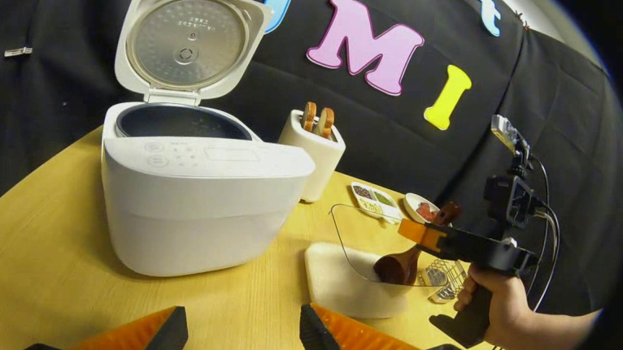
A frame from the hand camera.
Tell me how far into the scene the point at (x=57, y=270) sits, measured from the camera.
18.0 centimeters.

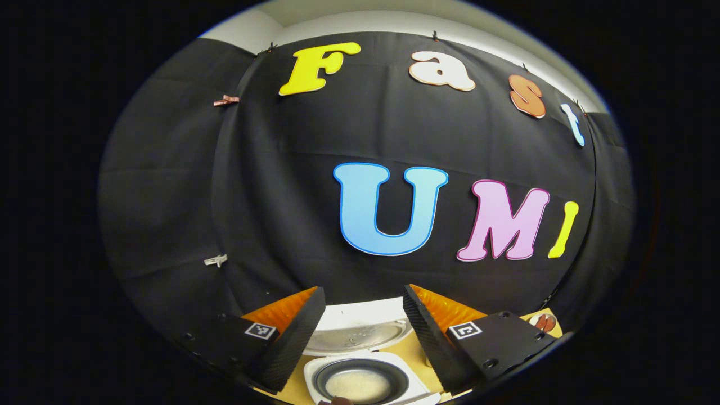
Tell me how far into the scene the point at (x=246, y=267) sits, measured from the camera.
57.5 centimeters.

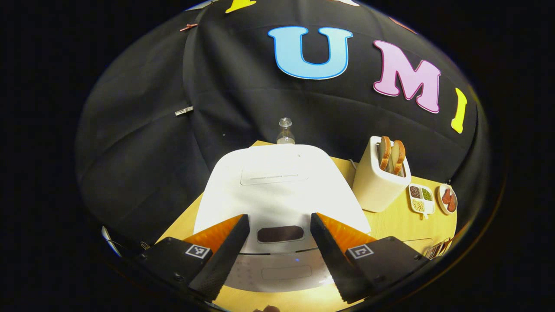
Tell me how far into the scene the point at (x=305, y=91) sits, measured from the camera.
47.1 centimeters.

